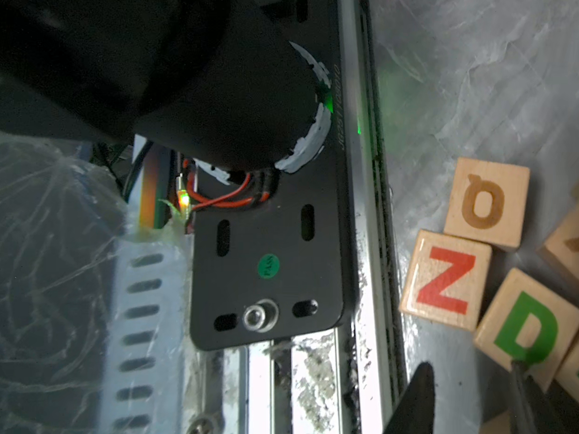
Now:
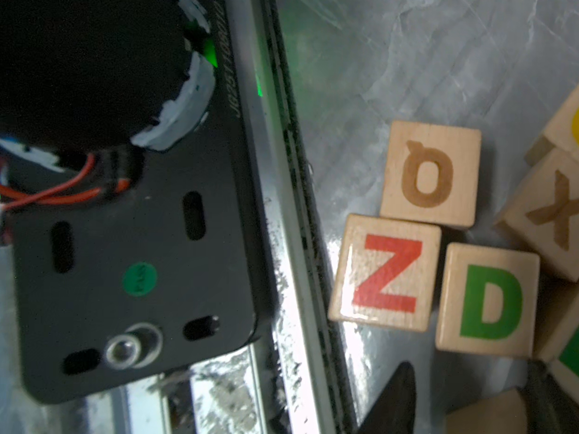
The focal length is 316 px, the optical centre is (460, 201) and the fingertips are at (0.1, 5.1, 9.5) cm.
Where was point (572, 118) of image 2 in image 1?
out of view
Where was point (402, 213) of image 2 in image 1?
[461, 232]
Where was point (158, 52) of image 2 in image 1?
[296, 104]
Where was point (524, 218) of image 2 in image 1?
[563, 245]
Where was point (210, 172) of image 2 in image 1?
[321, 190]
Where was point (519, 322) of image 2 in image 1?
[550, 336]
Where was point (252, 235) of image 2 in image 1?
[345, 240]
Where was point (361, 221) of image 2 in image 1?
[428, 236]
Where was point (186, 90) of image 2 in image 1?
[312, 130]
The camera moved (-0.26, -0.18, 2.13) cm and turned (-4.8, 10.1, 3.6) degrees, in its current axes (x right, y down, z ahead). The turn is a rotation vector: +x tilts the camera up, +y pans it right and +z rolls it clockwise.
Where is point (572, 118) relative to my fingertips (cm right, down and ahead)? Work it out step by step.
Match in image 1: out of view, so can't triangulate
Depth: about 10.4 cm
Right of the camera = (x - centre x) * depth / focal length = (572 - 460) * 10.4 / 316 = 3.7 cm
Down from the camera = (y - centre y) * depth / focal length = (118 - 201) * 10.4 / 316 = -2.7 cm
Offset = (right, down, depth) - fingertips = (3.7, -2.7, 10.4) - (0.1, 5.1, 9.5) = (3.6, -7.8, 0.9) cm
Between the fingers? no
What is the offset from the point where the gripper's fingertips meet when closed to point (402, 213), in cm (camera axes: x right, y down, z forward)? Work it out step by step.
Match in image 1: (461, 232)
Lens distortion: small
Without the rotation = (461, 232) rotated by (4.8, -10.1, -3.6) degrees = (406, 207)
Shift in y = 207 - 213 = -6 px, too small to triangulate
Depth: about 9.5 cm
Right of the camera = (x - centre x) * depth / focal length = (402 - 460) * 9.5 / 316 = -1.7 cm
Down from the camera = (y - centre y) * depth / focal length = (213 - 201) * 9.5 / 316 = 0.4 cm
Offset = (right, down, depth) - fingertips = (-1.7, 0.4, 9.5) - (0.1, 5.1, 9.5) = (-1.8, -4.7, 0.0) cm
Between the fingers? no
